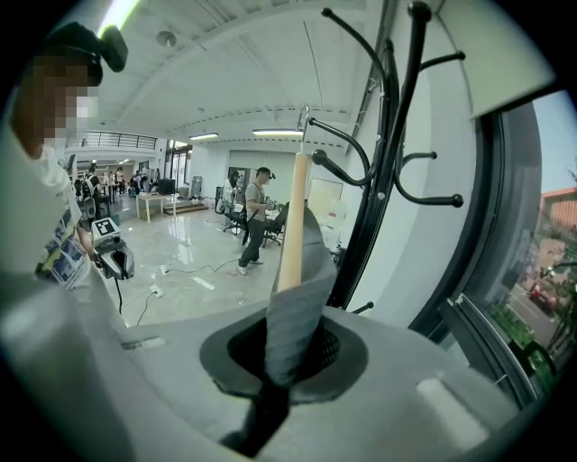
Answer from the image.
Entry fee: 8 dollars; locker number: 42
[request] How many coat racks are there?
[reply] There is one coat rack.
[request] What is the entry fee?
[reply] The entry fee is 8 dollars.
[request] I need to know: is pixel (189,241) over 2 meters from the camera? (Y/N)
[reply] Y.
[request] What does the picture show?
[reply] A fisheye view of a bright indoor workspace, with a grey folded item and a pale wooden rod in front of a black coat rack, and people in the room.
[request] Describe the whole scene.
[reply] A large, bright room with a shiny floor is seen through a wide fisheye lens, with a black coat rack beside a window on the right. A person in a cap stands close by on the left, and others are farther back near tables. A grey folded item and a pale wooden rod are in the center foreground.
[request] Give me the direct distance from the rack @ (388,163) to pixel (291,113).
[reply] 3.11 meters.
